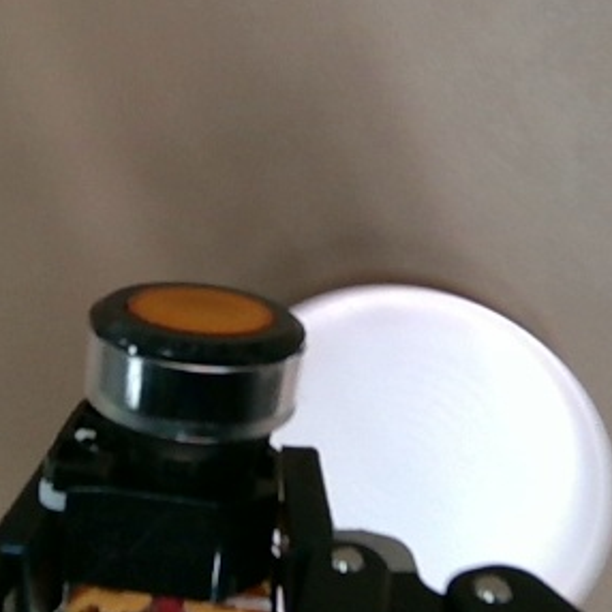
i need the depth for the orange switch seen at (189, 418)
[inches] 4.9 in
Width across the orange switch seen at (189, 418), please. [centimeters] 3.3 cm
